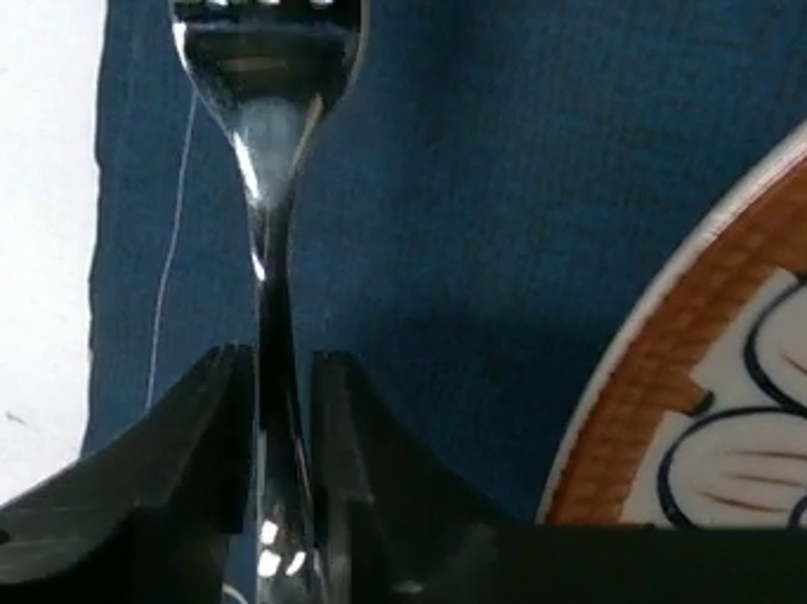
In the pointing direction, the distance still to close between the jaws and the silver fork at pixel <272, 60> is 16 mm.
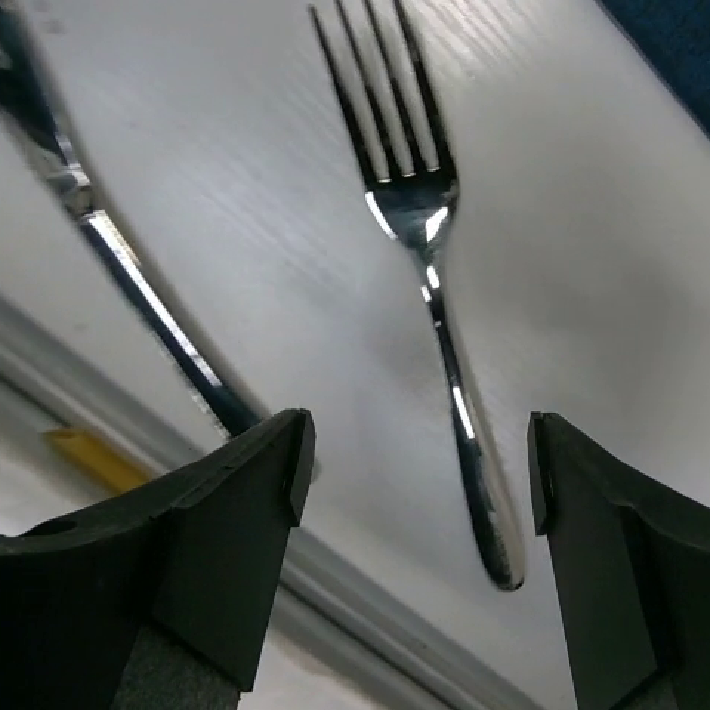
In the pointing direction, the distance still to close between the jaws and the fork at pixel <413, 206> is 54 mm.
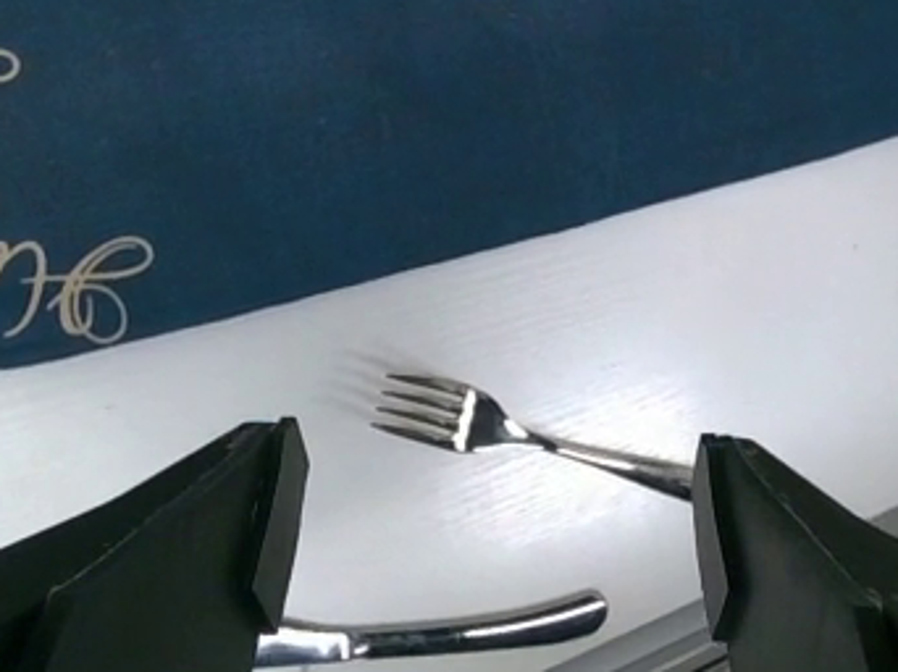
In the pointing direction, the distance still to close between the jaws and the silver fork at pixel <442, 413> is 151 mm.
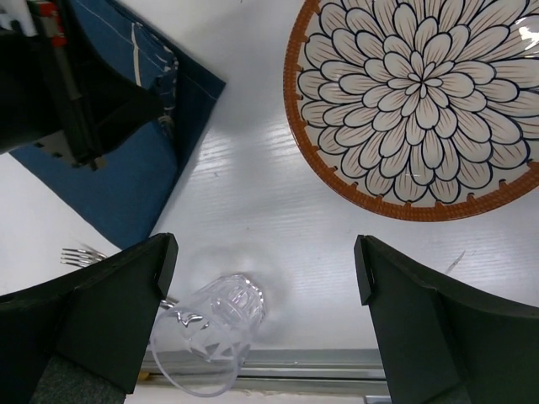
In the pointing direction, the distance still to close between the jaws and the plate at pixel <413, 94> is 145 mm.
